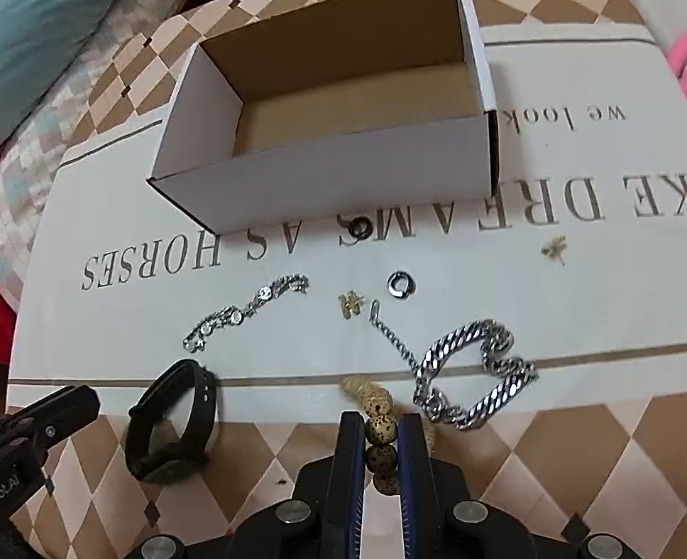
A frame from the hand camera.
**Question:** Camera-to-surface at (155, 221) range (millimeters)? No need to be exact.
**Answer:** 305

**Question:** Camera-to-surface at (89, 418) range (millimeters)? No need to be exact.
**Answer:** 185

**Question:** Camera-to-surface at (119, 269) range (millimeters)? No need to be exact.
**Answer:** 302

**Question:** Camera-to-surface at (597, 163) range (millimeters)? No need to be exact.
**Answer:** 216

